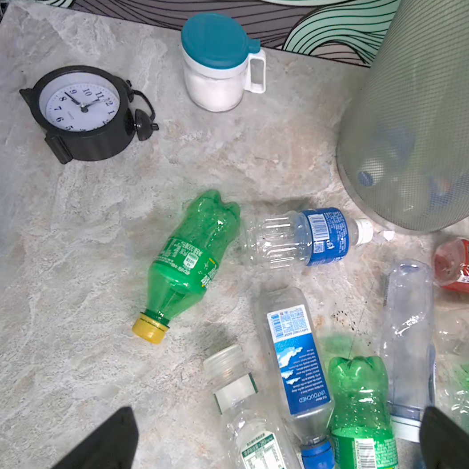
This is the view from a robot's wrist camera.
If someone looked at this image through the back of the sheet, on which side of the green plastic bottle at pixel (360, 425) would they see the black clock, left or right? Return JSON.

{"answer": "right"}

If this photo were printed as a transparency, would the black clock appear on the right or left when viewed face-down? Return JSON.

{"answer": "right"}

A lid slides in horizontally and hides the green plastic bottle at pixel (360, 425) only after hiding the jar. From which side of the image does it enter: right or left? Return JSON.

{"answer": "left"}

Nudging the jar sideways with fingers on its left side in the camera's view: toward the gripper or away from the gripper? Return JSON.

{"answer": "toward the gripper"}

